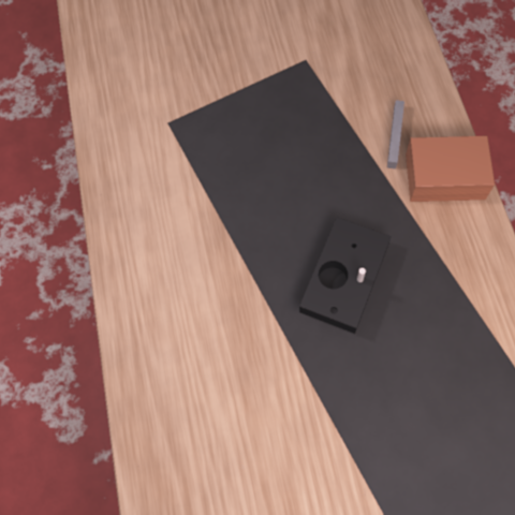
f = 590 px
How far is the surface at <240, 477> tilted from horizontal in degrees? 0°.
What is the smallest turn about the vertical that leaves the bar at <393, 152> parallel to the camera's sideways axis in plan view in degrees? 80°.
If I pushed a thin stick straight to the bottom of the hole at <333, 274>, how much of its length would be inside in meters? 0.026 meters.
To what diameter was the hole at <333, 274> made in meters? 0.037 meters.
